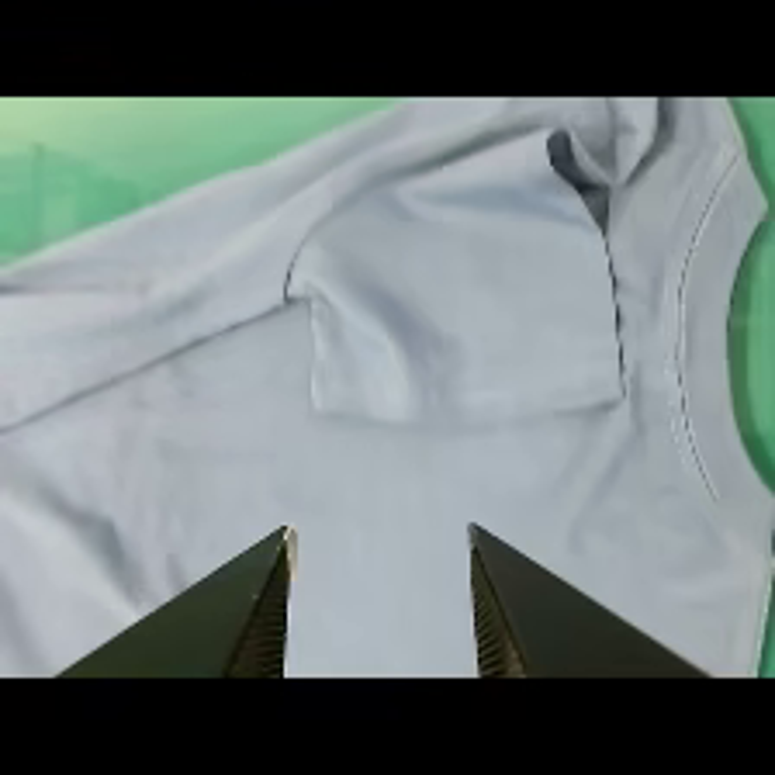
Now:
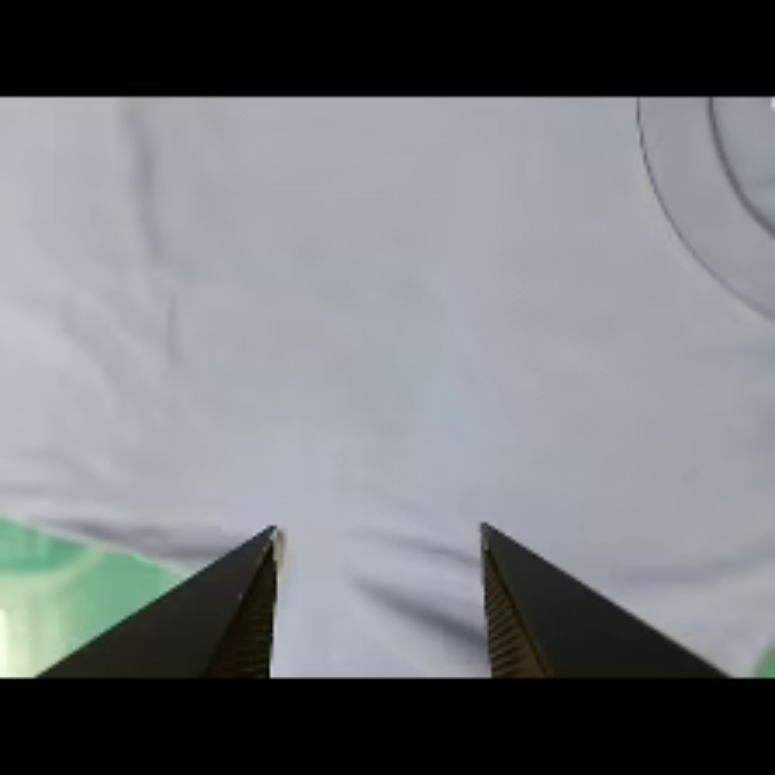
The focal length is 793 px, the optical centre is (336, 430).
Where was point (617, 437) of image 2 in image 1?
hidden
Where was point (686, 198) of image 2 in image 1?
[604, 476]
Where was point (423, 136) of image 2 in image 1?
[414, 439]
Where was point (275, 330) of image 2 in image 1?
[307, 586]
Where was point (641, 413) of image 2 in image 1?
hidden
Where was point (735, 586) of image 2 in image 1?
out of view
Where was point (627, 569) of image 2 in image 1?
out of view
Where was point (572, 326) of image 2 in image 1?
hidden
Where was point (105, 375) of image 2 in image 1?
hidden
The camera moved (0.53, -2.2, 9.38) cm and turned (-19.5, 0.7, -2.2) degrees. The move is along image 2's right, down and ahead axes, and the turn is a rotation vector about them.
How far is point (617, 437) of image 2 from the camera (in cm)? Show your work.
In image 1: hidden, so can't triangulate
Depth by eye: about 30.1 cm
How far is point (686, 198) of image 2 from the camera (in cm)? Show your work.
In image 1: (604, 476)
Lens distortion: small
Corrected for the turn = (604, 476) rotated by (19.5, -0.7, 2.2) degrees = (606, 211)
Parallax in x = 606 - 686 = -80 px
Pixels from centre = 606 - 336 = 270 px
Depth = (focal length * move right - pixels from centre * move ahead) / parallax = (793 * 0.53 - 270 * 9.38) / (-80) = (420.29 - 2532.6) / (-80) = -2112.31 / (-80) = 26.4 cm
